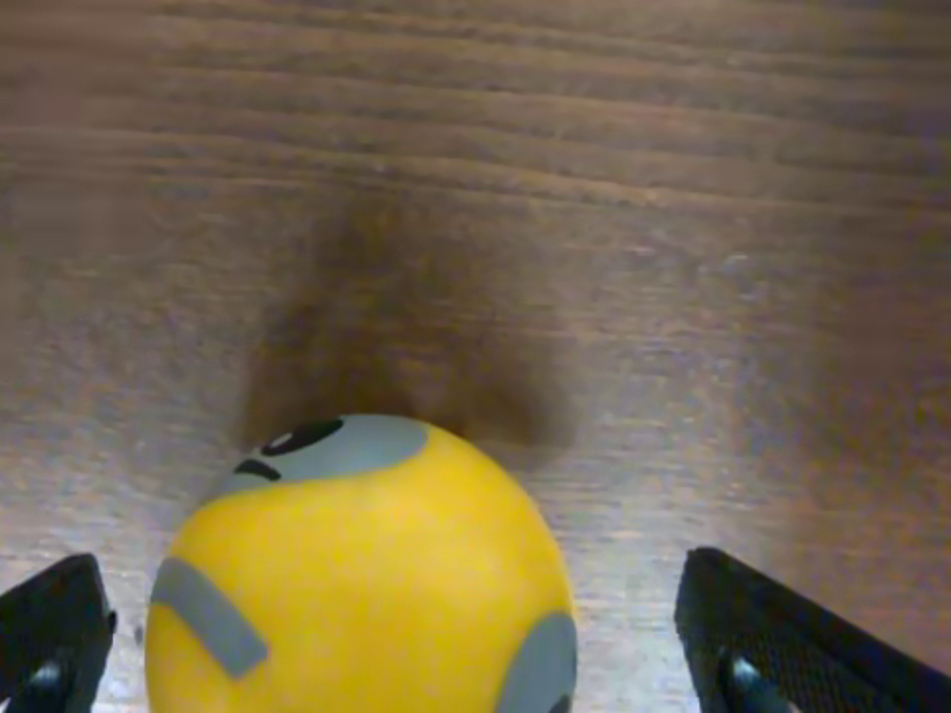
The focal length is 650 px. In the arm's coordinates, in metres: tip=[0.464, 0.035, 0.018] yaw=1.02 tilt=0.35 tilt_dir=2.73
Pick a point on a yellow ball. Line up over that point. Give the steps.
Yellow ball: pixel (357, 575)
Spot straight below the gripper: (395, 586)
Gap right in the image ≈ -0.003 m
Gap up in the image ≈ 0.012 m
Image right, in the arm's axes = (cos(yaw), sin(yaw)) = (cos(1.02), sin(1.02)) = (0.523, 0.852)
Image up, in the arm's axes = (-sin(yaw), cos(yaw)) = (-0.852, 0.523)
Move = gap right × image right + gap up × image up = -0.003 × (0.523, 0.852) + 0.012 × (-0.852, 0.523) = (-0.012, 0.004) m
New position = tip + move = (0.464, 0.035) + (-0.012, 0.004) = (0.452, 0.039) m
Length of the move = √((-0.012)² + 0.004²) = 0.013 m
Already lined up (within 0.02 m)? 0.013 < 0.02, so yes
